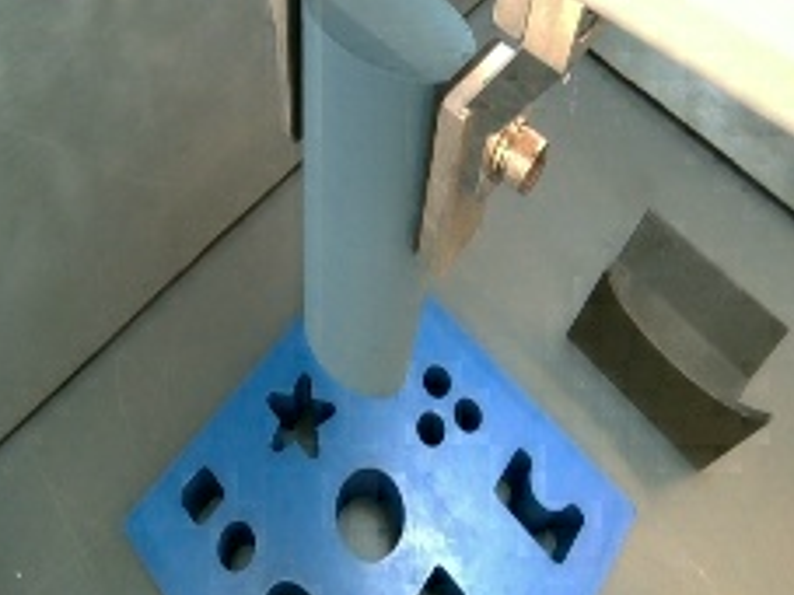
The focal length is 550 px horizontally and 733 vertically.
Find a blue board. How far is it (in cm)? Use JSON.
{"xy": [393, 516], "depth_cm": 37.8}
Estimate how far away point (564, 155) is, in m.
0.523
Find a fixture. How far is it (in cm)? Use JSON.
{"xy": [680, 330], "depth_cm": 44.0}
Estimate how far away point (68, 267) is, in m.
0.409
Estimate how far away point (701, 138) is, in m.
0.531
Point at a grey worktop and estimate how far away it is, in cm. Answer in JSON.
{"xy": [78, 145], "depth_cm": 40.3}
